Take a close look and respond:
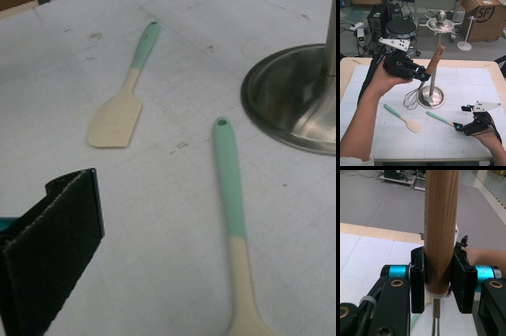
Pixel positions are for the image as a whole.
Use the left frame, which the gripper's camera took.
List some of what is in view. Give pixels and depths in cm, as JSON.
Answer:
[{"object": "teal-handled utensil", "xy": [231, 189], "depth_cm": 19.1}]

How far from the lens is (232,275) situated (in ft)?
0.516

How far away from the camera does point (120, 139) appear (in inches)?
10.00

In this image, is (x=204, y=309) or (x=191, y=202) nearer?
(x=204, y=309)

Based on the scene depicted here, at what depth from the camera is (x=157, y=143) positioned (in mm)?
242

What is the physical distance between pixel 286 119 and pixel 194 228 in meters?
0.110

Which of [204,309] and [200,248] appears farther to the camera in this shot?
[200,248]

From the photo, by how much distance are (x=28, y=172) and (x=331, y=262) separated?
22.2 cm

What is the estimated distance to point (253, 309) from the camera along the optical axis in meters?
0.142

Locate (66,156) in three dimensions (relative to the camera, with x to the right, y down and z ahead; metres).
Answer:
(-0.079, -0.010, 0.255)

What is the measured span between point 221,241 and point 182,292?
35 mm

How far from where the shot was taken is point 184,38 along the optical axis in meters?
0.348

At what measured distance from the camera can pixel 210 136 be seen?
9.24 inches

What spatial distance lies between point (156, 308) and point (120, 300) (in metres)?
0.020

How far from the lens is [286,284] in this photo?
15.0 cm

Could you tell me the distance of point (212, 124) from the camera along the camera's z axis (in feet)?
0.798

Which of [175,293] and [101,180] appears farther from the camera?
[101,180]

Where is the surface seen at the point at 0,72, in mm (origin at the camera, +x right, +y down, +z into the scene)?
(-190, -111, 378)
